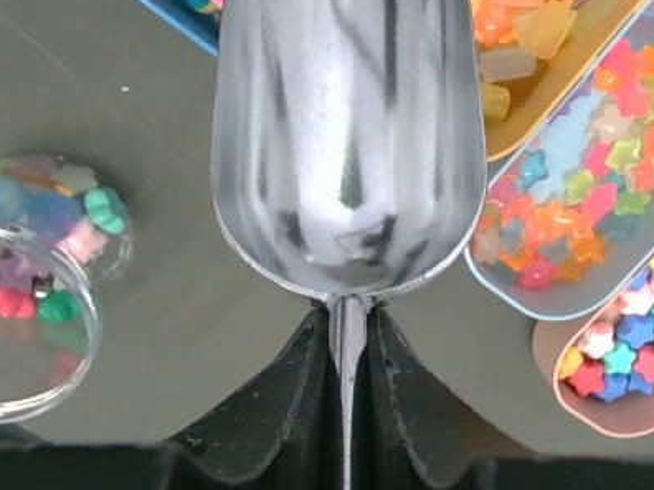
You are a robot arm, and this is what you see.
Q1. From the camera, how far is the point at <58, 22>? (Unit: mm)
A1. 294 mm, roughly.

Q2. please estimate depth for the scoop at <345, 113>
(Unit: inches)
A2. Around 4.1 in.

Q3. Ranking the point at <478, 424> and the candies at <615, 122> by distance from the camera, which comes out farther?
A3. The candies at <615, 122>, I'd say.

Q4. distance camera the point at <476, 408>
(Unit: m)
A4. It's 0.414 m away.

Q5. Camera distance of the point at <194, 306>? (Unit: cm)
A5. About 36.1 cm.

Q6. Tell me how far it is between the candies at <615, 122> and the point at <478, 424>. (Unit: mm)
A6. Straight line: 293 mm.

